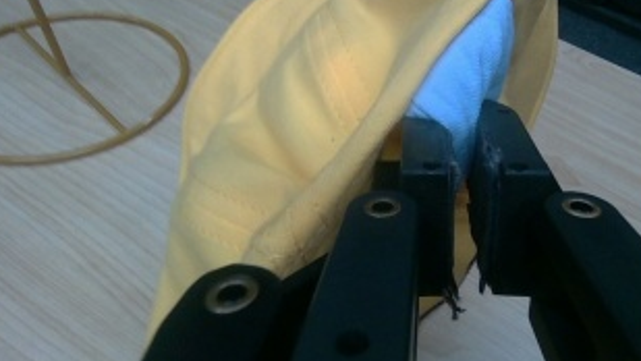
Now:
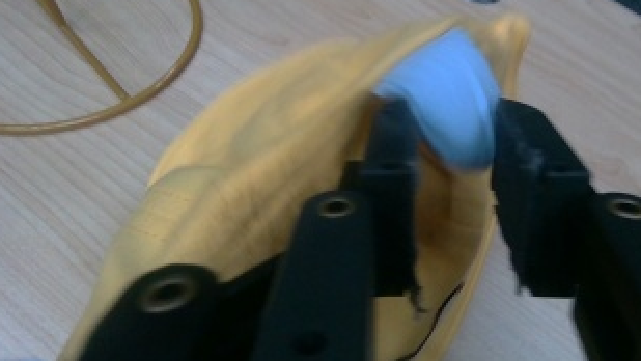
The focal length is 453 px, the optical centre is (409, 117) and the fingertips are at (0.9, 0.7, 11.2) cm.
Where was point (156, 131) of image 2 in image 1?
[152, 157]
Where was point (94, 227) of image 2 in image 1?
[98, 235]
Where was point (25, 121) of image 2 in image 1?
[36, 153]
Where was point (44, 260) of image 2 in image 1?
[55, 264]
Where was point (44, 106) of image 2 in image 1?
[52, 141]
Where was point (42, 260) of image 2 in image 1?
[53, 264]
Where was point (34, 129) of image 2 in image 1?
[43, 159]
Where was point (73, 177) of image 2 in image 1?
[79, 196]
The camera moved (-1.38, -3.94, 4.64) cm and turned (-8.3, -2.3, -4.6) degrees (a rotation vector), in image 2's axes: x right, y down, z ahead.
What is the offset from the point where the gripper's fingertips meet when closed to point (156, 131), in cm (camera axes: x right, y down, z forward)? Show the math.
In image 1: (152, 157)
Lens distortion: small
Without the rotation = (152, 157) rotated by (8.3, 2.3, 4.6) degrees = (176, 72)
Disparity in y = 72 - 131 = -59 px
Pixels from centre = 72 - 117 = -45 px
Depth = (focal length * move down - pixels from centre * move ahead) / disparity = (453 * (-3.94) - (-45) * 4.64) / (-59) = (-1784.82 - (-208.8)) / (-59) = -1576.02 / (-59) = 26.7 cm
Right of the camera = (x - centre x) * depth / focal length = (156 - 409) * 26.7 / 453 = -14.9 cm
Down from the camera = (y - centre y) * depth / focal length = (131 - 117) * 26.7 / 453 = 0.8 cm
From the fingertips = (right, down, depth) - fingertips = (-14.9, 0.8, 26.7) - (0.9, 0.7, 11.2) = (-15.8, 0.1, 15.5) cm
Would the fingertips close on that exact spot? no
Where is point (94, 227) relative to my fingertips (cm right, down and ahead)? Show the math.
In image 1: (98, 235)
Lens distortion: small
Without the rotation = (98, 235) rotated by (8.3, 2.3, 4.6) degrees = (125, 142)
Disparity in y = 142 - 227 = -85 px
Pixels from centre = 142 - 117 = 25 px
Depth = (focal length * move down - pixels from centre * move ahead) / disparity = (453 * (-3.94) - 25 * 4.64) / (-85) = (-1784.82 - 116) / (-85) = -1900.82 / (-85) = 22.4 cm
Right of the camera ~ -15.8 cm
Down from the camera ~ 5.5 cm
From the fingertips = (right, down, depth) - fingertips = (-15.8, 5.5, 22.4) - (0.9, 0.7, 11.2) = (-16.7, 4.8, 11.2) cm
Would the fingertips close on that exact spot? no
